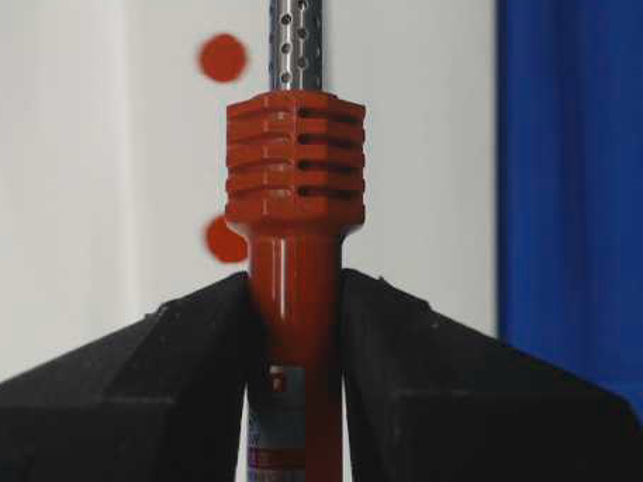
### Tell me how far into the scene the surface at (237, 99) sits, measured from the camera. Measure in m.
0.338 m

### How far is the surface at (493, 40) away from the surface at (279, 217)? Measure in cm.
24.2 cm

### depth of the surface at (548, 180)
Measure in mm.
367 mm

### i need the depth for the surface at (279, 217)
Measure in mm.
142 mm

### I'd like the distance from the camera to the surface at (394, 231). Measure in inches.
14.0 in

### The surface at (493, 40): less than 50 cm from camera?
yes

